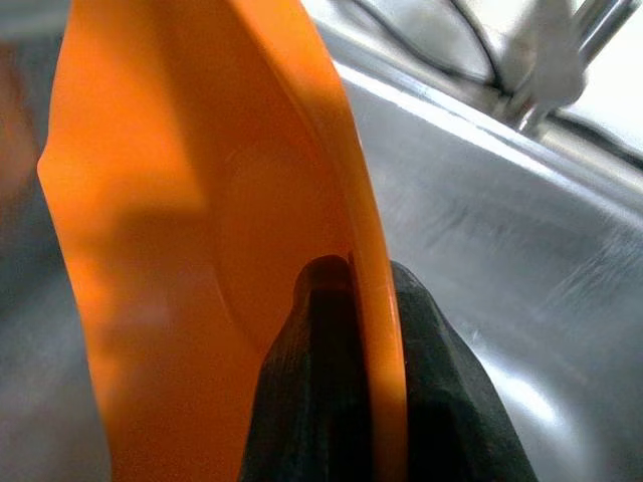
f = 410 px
depth at the point at x=411, y=209 - 304 millimeters
farthest of the point at x=387, y=160 and the point at x=569, y=150 - The point at x=569, y=150
camera range to the point at x=433, y=125 - 266 millimeters
true distance the point at x=596, y=365 to the point at x=433, y=125 - 245 millimeters
the point at x=552, y=271 observed depth - 308 millimeters
depth of the point at x=596, y=365 - 330 millimeters
the point at x=429, y=28 camera distance - 320 millimeters
